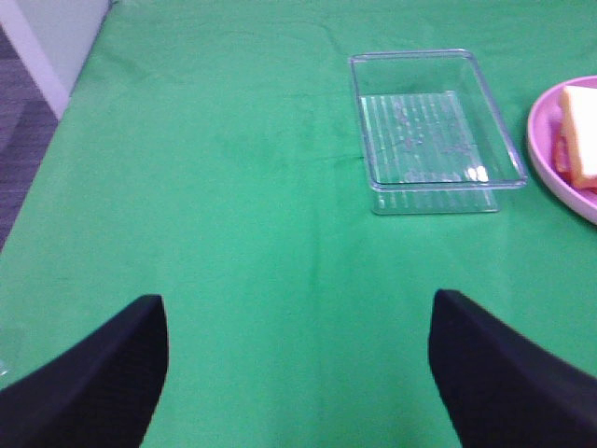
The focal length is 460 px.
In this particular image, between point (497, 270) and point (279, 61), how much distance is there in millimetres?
360

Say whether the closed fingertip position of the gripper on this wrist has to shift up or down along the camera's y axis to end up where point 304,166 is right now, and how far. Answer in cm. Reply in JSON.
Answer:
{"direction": "up", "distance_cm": 7.0}

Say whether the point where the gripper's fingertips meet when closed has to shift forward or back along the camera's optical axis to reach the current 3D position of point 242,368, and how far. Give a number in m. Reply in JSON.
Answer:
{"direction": "forward", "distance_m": 0.230}

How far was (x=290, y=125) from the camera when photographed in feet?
1.68

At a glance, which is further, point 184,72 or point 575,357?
point 184,72

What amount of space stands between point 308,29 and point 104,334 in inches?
23.43

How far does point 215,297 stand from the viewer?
1.267 ft

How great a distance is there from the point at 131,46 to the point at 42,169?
220 mm

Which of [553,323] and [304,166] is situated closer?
[553,323]

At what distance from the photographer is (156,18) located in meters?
0.65

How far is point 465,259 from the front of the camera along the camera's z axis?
0.40 m

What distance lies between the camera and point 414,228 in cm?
42.4

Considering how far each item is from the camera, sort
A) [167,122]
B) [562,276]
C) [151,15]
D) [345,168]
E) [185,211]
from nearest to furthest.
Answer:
[562,276]
[185,211]
[345,168]
[167,122]
[151,15]

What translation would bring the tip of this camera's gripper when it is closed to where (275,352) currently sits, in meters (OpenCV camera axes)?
(-0.016, 0.083, 0.236)

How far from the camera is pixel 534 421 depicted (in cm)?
7.4

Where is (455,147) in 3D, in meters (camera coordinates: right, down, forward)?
(0.166, -0.059, 0.484)

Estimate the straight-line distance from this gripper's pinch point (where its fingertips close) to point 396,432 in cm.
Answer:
24.7

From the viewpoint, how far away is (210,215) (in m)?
0.44

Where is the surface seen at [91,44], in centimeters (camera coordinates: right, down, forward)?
(-27.0, -20.9, 61.1)

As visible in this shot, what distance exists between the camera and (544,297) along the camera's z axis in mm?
380

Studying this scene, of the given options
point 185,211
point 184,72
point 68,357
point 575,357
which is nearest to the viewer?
point 68,357

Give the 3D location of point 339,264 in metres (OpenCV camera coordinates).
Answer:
(0.037, 0.053, 0.403)

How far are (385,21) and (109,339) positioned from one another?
627 mm

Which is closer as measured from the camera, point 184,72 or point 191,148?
point 191,148

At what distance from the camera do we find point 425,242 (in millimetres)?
415

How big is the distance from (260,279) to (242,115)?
0.21 meters

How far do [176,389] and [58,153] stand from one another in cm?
29.2
